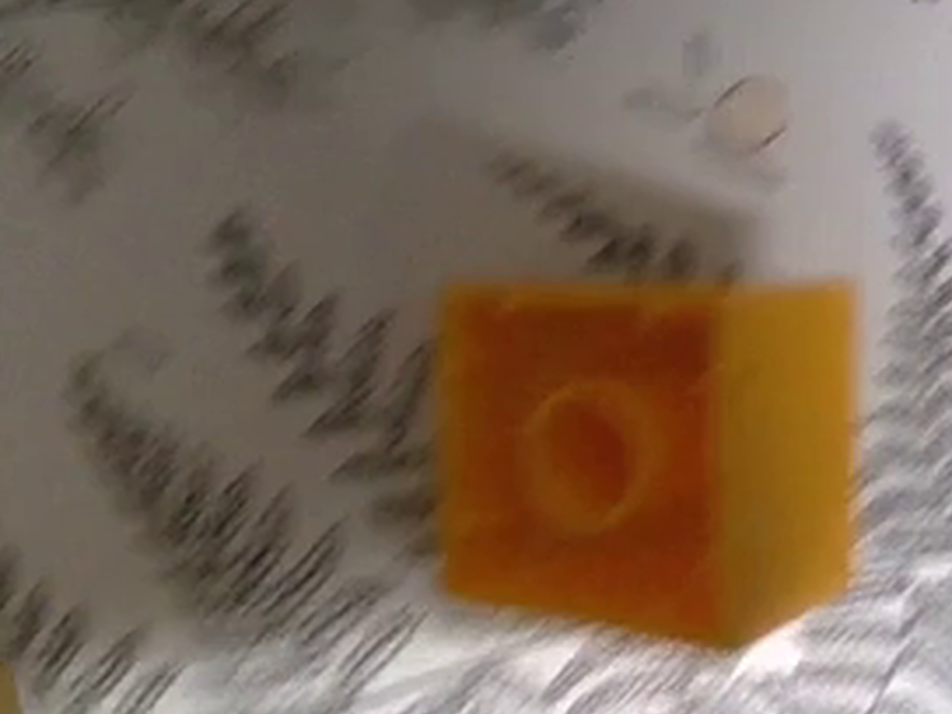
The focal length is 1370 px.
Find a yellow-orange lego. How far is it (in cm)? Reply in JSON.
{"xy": [642, 456], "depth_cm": 12.1}
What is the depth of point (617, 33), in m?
0.145
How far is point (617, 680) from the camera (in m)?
0.145
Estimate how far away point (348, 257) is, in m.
0.139
